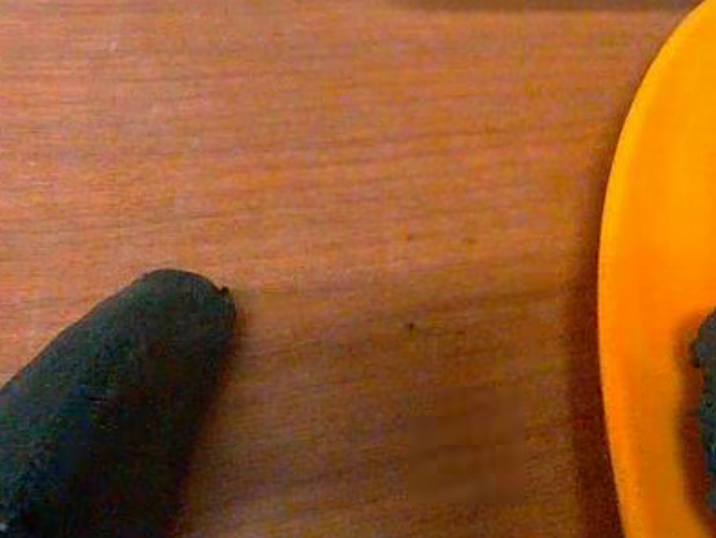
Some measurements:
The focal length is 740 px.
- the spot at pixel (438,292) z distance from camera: 4 in
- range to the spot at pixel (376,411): 4 in
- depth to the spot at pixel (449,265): 5 in
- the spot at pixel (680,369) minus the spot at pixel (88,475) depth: 1 in
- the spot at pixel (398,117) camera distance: 5 in
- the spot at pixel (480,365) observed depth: 4 in
